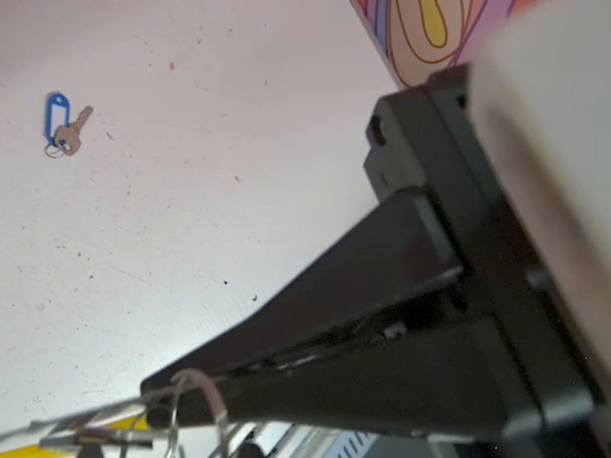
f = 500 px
The depth at the point at (225, 196) is 538 millimetres.
The segment joining the point at (410, 118) and the blue-tagged key seen at (67, 133) has a length of 394 millimetres.
Subtracting the depth of the point at (410, 118) from that of the point at (26, 313) gives 261 millimetres.
A straight line from the point at (167, 207) to the point at (225, 196) would be 72 millimetres long.
The depth of the blue-tagged key seen at (67, 133) is 427 millimetres.
For the point at (217, 49) versus the point at (569, 406), closer to the camera is the point at (569, 406).
The z-distance from the camera to the point at (167, 207) is 489 millimetres.
